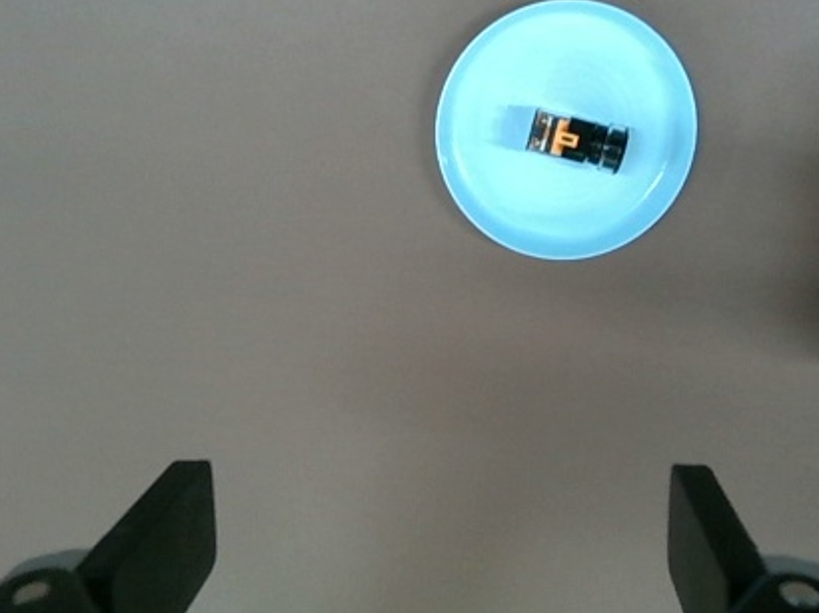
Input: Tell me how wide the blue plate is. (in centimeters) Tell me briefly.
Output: Around 18.6 centimetres, I'd say.
